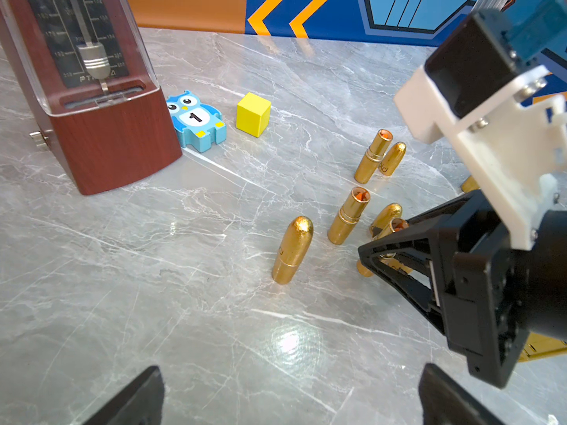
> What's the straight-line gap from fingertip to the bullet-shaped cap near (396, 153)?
The gap is 10.9 inches.
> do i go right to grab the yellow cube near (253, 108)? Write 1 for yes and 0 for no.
0
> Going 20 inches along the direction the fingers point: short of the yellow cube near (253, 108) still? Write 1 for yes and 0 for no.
0
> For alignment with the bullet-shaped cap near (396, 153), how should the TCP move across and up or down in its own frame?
Go 4.7 inches right and 0.9 inches up.
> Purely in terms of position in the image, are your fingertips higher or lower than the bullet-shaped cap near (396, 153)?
The fingertips are lower in the image.
